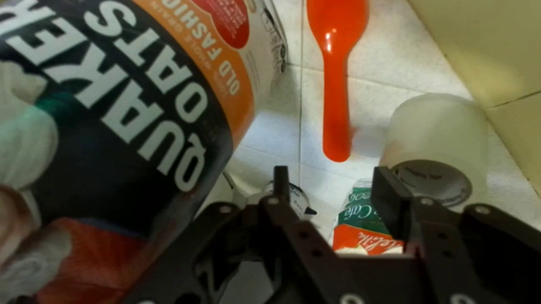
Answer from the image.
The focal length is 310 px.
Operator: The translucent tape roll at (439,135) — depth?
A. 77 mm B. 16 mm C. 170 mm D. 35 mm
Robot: C
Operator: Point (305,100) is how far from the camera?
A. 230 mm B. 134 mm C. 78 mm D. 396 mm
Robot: A
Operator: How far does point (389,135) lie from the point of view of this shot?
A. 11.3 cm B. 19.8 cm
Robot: B
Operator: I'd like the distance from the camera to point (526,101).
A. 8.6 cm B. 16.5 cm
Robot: B
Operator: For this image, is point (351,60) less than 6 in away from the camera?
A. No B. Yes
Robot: A
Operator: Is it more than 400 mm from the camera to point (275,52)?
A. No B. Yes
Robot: A
